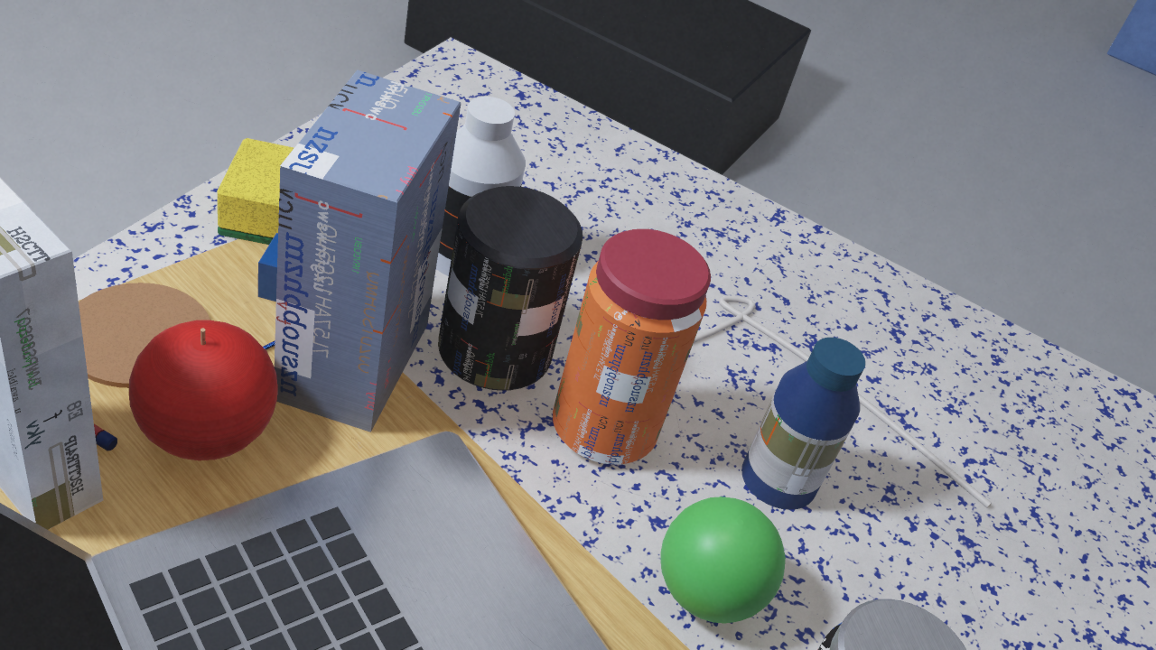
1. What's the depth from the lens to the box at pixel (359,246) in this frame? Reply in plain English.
About 59.9 centimetres from the camera.
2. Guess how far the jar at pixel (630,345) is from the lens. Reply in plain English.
Somewhere near 63.6 centimetres.
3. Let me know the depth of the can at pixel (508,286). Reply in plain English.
It's 67.2 centimetres away.
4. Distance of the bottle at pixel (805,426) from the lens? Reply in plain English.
Estimated at 66.4 centimetres.
